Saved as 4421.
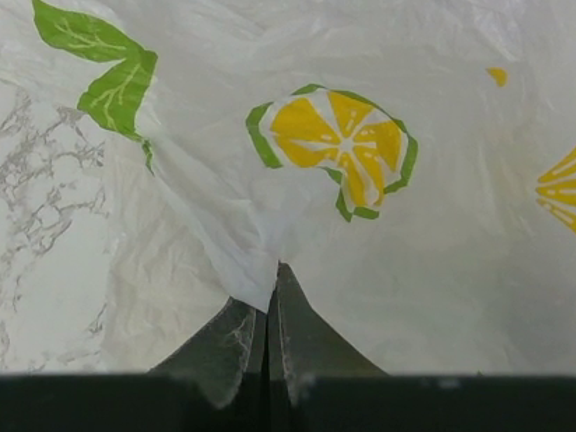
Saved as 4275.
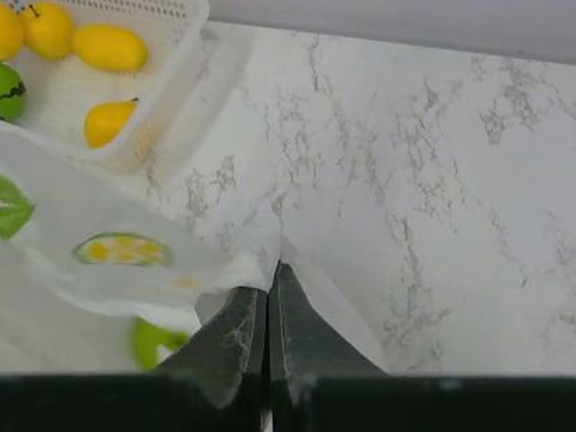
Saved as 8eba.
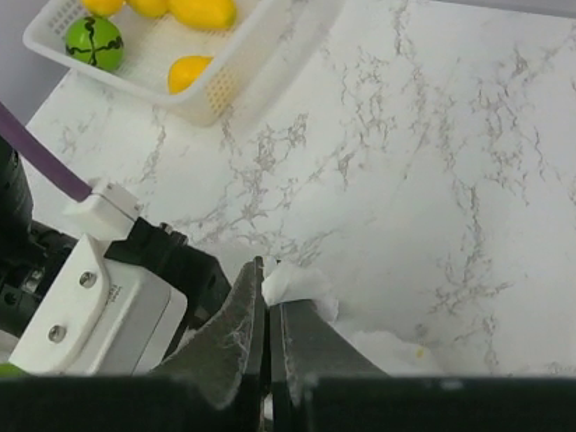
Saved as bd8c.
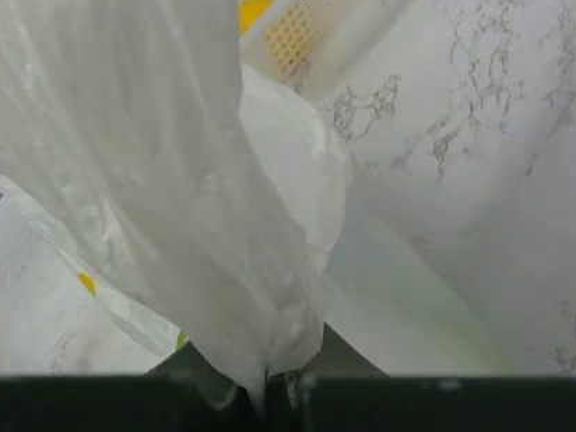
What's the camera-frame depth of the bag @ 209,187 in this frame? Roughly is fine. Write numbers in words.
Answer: Three inches
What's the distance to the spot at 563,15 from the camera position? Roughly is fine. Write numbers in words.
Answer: Eighteen inches
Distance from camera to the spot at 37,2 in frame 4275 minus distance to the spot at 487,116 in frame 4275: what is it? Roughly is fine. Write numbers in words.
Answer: Five inches
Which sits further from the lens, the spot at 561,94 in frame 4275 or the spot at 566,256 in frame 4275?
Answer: The spot at 561,94 in frame 4275
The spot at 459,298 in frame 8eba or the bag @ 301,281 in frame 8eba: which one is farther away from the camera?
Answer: The spot at 459,298 in frame 8eba
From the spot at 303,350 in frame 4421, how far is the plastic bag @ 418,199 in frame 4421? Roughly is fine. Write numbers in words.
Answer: Ten inches
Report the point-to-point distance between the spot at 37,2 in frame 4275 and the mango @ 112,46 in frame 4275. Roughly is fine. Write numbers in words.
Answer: Seven inches
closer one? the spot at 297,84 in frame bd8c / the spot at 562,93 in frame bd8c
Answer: The spot at 562,93 in frame bd8c
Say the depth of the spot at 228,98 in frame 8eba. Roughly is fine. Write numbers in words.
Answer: Twenty-eight inches
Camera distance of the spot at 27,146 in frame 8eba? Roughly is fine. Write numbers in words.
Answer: Seven inches
